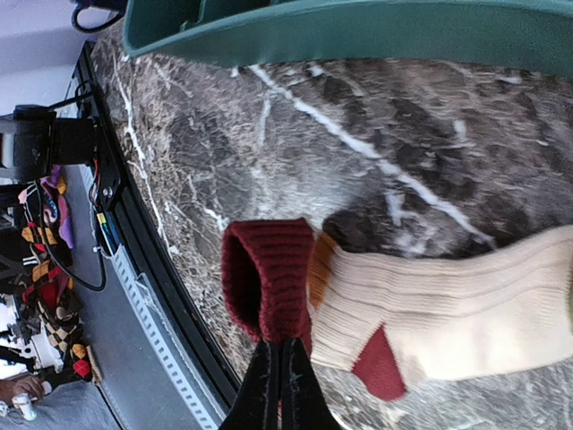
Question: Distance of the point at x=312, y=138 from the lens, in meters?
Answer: 0.188 m

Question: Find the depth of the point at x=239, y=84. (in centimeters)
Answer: 21.6 cm

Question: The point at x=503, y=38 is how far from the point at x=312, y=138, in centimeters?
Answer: 12.7 cm

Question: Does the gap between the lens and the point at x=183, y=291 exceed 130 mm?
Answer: yes

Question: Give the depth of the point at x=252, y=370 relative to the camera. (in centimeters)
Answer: 7.4 cm

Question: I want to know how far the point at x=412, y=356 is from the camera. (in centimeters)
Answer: 15.8 cm

